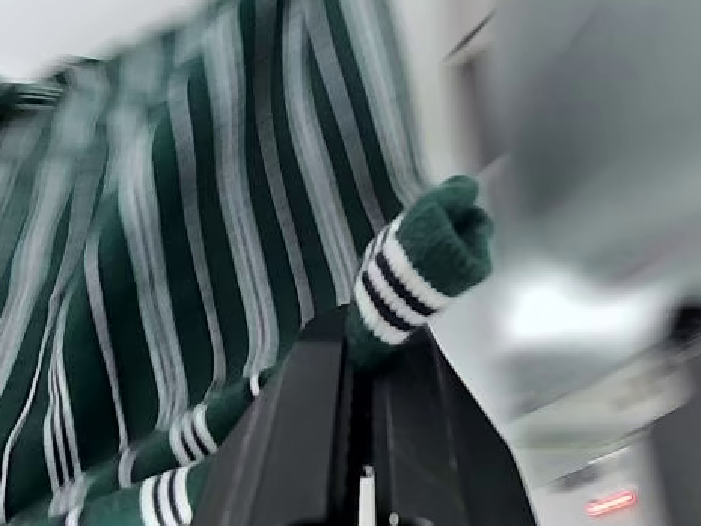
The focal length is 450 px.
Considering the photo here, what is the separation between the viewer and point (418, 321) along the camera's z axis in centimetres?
6.4

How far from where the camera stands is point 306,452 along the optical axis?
0.056 metres

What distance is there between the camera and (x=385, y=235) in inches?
2.73

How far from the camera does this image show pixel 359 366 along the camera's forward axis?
0.217 feet

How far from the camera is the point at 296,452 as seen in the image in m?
0.057

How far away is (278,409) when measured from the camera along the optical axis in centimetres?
6.1

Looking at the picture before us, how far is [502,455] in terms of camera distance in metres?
0.057
